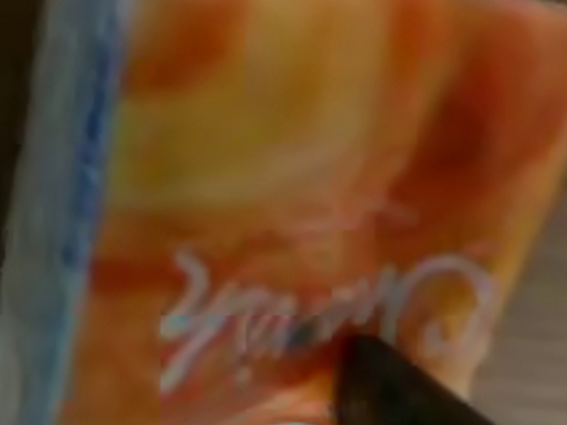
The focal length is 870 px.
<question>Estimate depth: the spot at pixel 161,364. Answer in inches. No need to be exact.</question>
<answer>3 in.</answer>
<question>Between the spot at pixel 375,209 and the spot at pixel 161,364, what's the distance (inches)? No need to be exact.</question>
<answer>1 in.</answer>
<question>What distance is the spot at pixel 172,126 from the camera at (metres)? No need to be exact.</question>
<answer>0.08 m.</answer>
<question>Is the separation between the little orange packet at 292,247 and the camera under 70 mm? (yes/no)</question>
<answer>No.</answer>
